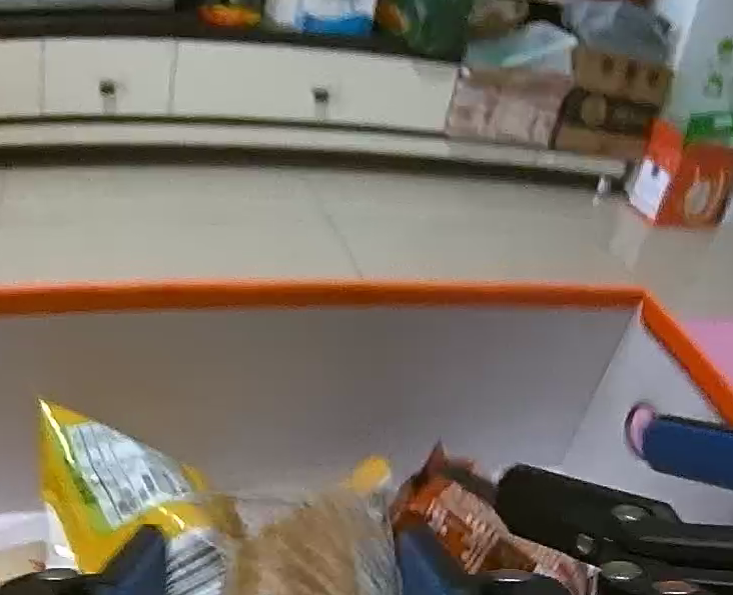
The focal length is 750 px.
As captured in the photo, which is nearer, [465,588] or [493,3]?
[465,588]

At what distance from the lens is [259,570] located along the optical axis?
13.0 cm

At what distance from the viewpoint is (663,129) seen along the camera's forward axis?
165.0cm

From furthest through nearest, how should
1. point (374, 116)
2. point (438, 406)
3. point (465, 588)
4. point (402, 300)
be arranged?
point (374, 116), point (438, 406), point (402, 300), point (465, 588)

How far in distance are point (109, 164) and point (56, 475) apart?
1287 millimetres

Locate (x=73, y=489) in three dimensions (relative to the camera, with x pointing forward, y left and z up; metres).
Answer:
(0.183, 0.078, -0.051)

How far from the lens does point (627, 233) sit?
1.651 m

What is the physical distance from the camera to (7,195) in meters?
1.220

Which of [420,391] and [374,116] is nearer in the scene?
[420,391]

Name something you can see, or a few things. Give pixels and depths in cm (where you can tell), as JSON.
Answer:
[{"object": "yellow packet", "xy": [114, 486]}, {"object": "open orange-rimmed box", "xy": [233, 296], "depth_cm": 22.1}]

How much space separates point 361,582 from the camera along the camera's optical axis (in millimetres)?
129

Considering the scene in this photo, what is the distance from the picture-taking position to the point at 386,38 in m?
1.411

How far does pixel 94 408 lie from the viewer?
0.221 m

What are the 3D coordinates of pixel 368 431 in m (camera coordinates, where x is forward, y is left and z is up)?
(0.262, -0.001, -0.047)

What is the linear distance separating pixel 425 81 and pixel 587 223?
48.7 cm

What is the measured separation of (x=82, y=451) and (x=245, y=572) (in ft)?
0.267

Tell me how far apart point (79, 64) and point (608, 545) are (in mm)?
1312

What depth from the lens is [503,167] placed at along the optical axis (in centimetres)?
174.0
